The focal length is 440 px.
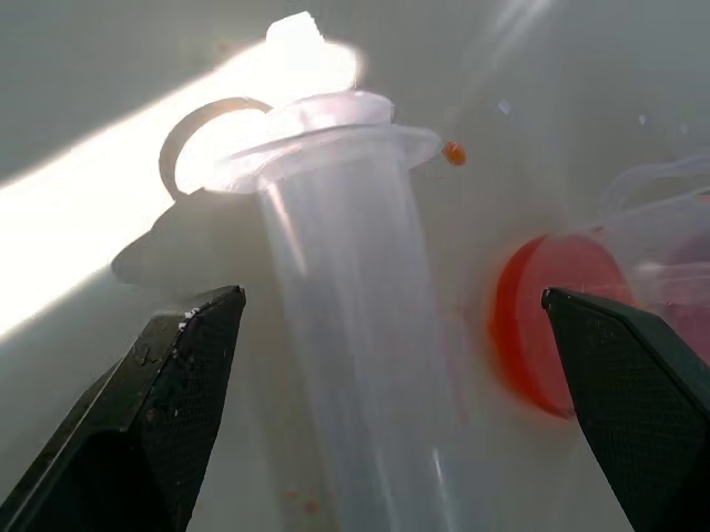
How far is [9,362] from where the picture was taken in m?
0.10

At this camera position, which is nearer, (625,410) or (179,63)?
(625,410)

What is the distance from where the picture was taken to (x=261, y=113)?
131 mm

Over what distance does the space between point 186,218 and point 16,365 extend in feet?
0.17

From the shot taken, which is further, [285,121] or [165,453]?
[285,121]

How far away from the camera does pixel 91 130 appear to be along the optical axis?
0.11 m

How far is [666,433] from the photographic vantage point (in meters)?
0.06

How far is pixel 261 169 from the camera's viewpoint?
11.1 centimetres

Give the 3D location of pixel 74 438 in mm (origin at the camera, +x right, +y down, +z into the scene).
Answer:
(-37, 22, 57)

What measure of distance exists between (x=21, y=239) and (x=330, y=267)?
2.85 inches

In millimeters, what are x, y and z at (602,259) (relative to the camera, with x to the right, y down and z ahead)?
(85, -3, 151)

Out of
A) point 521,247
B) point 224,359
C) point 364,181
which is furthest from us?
point 521,247

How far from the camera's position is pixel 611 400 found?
77 mm

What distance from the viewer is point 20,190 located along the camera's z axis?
103mm

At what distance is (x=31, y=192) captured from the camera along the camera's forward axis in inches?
4.07

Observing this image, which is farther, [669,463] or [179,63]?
[179,63]

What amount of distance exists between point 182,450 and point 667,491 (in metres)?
0.07

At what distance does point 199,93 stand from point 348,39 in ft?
0.19

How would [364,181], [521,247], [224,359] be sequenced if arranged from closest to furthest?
1. [224,359]
2. [364,181]
3. [521,247]

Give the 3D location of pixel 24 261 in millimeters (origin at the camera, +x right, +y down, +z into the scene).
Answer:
(-77, -2, 100)

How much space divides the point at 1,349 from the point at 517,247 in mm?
160

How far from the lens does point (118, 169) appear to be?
0.370 ft

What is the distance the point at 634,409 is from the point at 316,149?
0.271 feet
